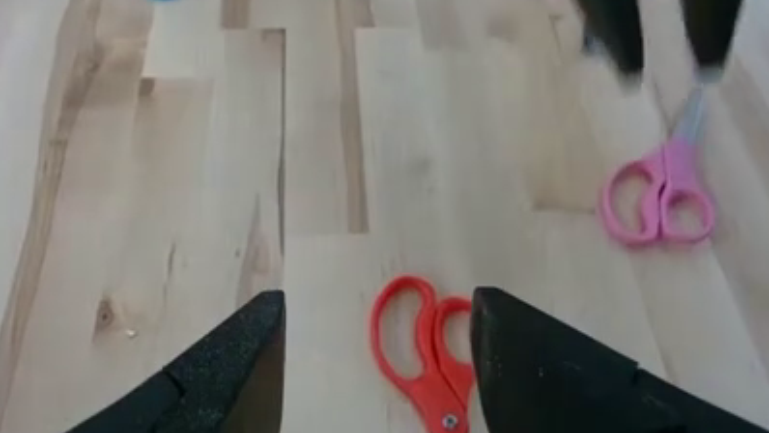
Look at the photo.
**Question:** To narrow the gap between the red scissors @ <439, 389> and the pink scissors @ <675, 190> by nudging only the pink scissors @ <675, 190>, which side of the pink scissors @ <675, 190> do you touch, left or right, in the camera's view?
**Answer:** right

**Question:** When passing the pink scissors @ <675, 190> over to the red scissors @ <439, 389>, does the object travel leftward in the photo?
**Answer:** yes

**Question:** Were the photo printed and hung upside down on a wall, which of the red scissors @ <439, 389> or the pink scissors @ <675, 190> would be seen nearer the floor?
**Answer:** the pink scissors

